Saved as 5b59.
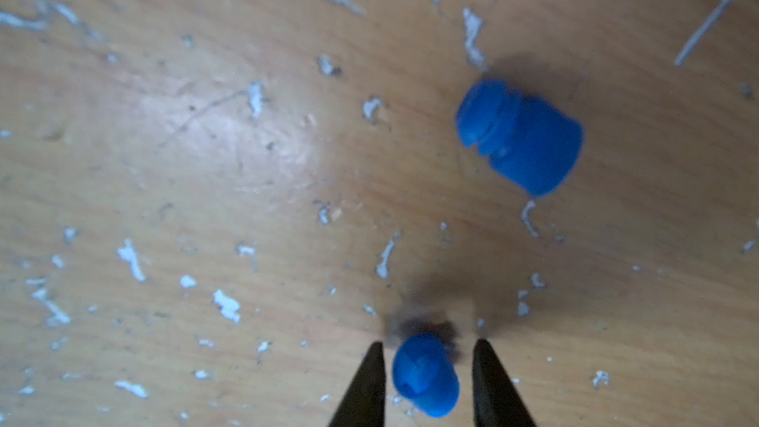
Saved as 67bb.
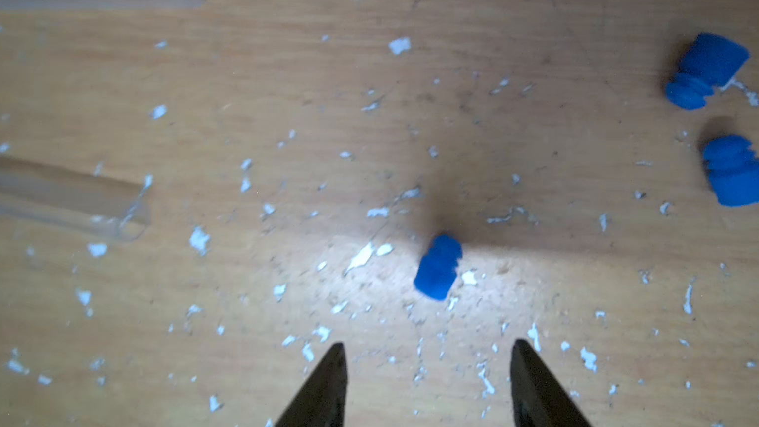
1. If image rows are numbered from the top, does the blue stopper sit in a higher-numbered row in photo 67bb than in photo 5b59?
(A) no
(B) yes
A
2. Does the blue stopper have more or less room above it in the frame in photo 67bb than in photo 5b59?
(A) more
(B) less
B
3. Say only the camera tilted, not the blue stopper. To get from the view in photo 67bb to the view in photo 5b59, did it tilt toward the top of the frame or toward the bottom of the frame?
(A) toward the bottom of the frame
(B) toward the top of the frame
B
